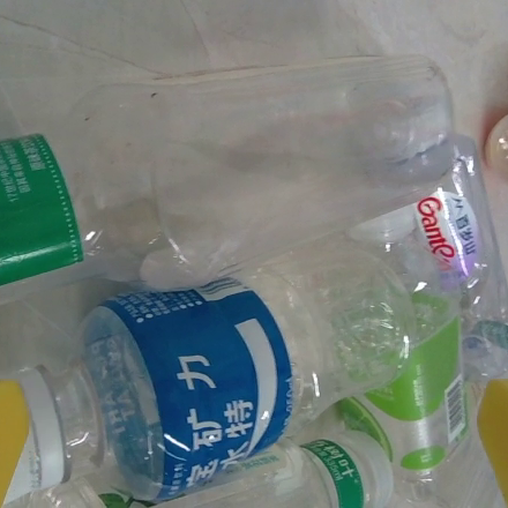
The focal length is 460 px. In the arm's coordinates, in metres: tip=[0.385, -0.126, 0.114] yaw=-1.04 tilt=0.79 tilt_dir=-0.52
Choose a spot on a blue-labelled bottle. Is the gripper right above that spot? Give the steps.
Blue-labelled bottle: at (189, 383)
Spot straight below the gripper: (152, 351)
Error right in the picture ≈ 0.007 m
Error up in the picture ≈ -0.009 m
Picture right, in the arm's axes = (cos(yaw), sin(yaw)) = (cos(-1.04), sin(-1.04)) = (0.506, -0.862)
Picture up, in the arm's axes = (-sin(yaw), cos(yaw)) = (0.862, 0.506)
Move = error right × picture right + error up × picture up = 0.007 × (0.506, -0.862) + (-0.009) × (0.862, 0.506) = (-0.004, -0.011) m
Target = tip + move = (0.385, -0.126) + (-0.004, -0.011) = (0.381, -0.137) m
Distance to move = √((-0.004)² + (-0.011)²) = 0.012 m
Lined up (within 0.02 m)? 0.012 < 0.02, so yes
